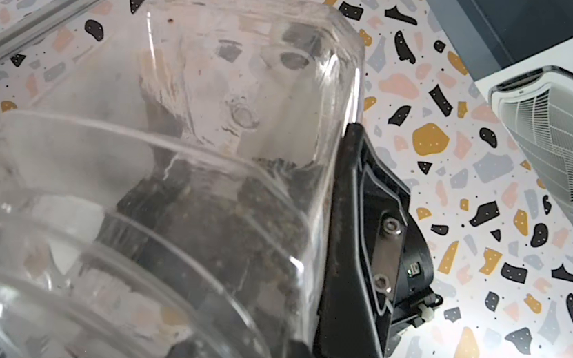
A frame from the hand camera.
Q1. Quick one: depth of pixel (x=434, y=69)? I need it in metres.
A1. Pixel (x=434, y=69) sits 0.798 m from the camera.

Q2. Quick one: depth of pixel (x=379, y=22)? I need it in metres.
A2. Pixel (x=379, y=22) sits 0.781 m from the camera.

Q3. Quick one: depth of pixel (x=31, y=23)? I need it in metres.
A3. Pixel (x=31, y=23) sits 0.664 m from the camera.

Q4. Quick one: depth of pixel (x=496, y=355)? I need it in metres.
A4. Pixel (x=496, y=355) sits 0.804 m from the camera.

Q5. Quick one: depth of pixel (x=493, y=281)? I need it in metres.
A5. Pixel (x=493, y=281) sits 0.807 m from the camera.

